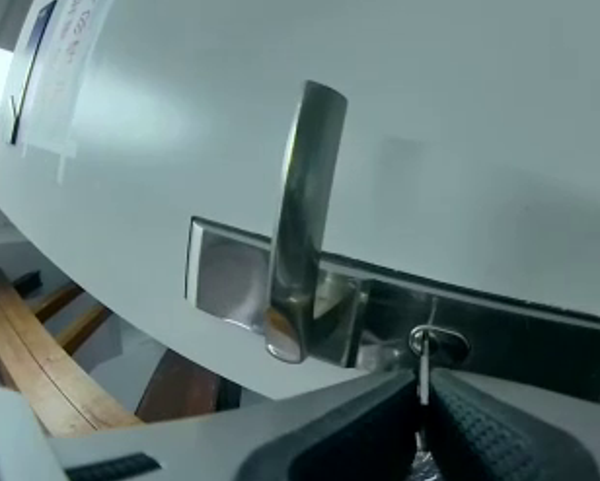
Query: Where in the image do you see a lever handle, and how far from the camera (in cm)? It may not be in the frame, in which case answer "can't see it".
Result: (308,217), 13.9 cm
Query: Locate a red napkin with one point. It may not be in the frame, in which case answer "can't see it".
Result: can't see it
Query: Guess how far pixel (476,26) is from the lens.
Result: 13.3 cm
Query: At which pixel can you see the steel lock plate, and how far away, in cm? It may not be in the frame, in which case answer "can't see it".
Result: (536,341), 13.2 cm
